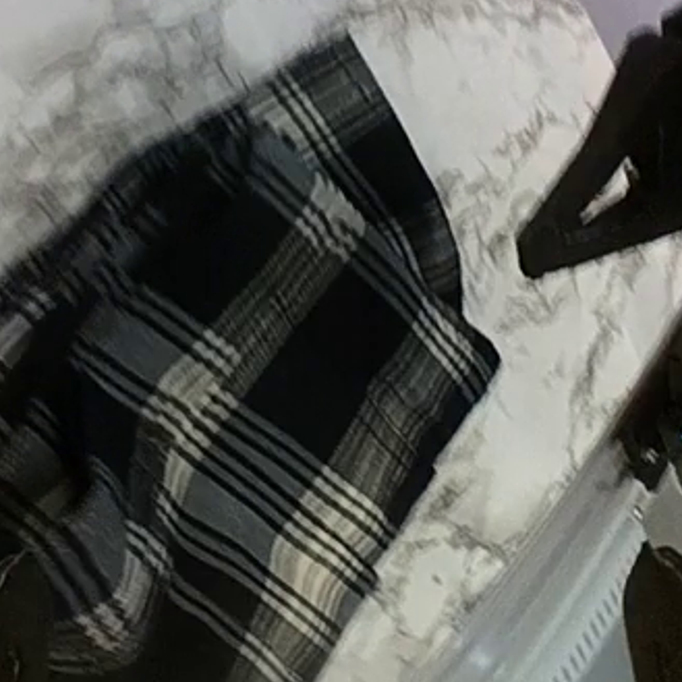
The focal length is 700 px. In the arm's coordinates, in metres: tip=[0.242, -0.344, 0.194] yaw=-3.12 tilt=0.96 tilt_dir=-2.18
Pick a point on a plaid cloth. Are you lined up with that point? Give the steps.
Plaid cloth: at (202, 403)
Going straight down, the gripper lands at: (19, 498)
Error right in the picture ≈ 0.042 m
Error up in the picture ≈ 0.037 m
Picture right, in the arm's axes = (cos(yaw), sin(yaw)) = (cos(-3.12), sin(-3.12)) = (-1.000, -0.022)
Picture up, in the arm's axes = (-sin(yaw), cos(yaw)) = (0.022, -1.000)
Move = error right × picture right + error up × picture up = 0.042 × (-1.000, -0.022) + 0.037 × (0.022, -1.000) = (-0.041, -0.038) m
New position = tip + move = (0.242, -0.344) + (-0.041, -0.038) = (0.201, -0.382) m
Length of the move = √((-0.041)² + (-0.038)²) = 0.056 m
Lined up (within 0.02 m)? 0.056 ≥ 0.02, so no
